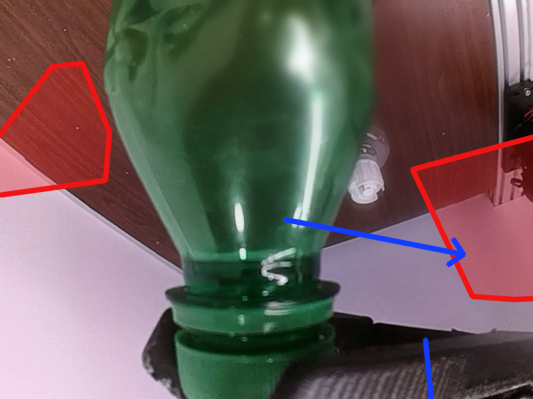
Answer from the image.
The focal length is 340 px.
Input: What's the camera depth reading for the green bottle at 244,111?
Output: 5.5 centimeters.
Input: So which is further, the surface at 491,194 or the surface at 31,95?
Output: The surface at 491,194.
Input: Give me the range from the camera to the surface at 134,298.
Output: 63.2 centimeters.
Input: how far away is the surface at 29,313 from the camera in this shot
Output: 41.6 centimeters.
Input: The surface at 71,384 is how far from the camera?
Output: 43.5 centimeters.
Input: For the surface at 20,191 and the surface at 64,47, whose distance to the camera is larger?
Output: The surface at 20,191.
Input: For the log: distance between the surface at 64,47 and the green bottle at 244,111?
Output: 40.3 centimeters.
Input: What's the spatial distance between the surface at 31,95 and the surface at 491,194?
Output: 84.4 centimeters.
